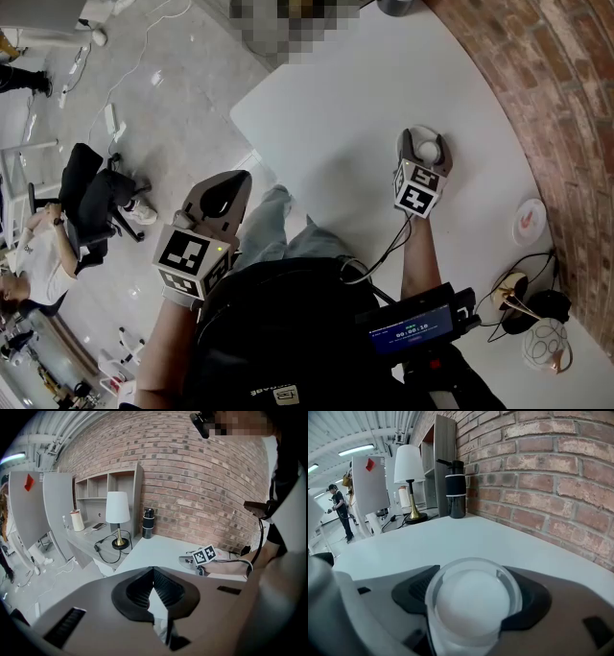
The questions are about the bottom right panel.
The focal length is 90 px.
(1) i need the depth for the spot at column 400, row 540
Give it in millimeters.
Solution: around 252 millimeters
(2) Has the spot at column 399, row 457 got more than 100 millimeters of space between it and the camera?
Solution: yes
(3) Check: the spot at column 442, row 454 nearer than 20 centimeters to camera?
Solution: no
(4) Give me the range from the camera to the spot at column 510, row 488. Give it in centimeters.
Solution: around 24.7 centimeters
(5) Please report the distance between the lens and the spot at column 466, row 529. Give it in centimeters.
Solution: around 30.4 centimeters
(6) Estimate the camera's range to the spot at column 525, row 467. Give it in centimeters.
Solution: around 17.8 centimeters
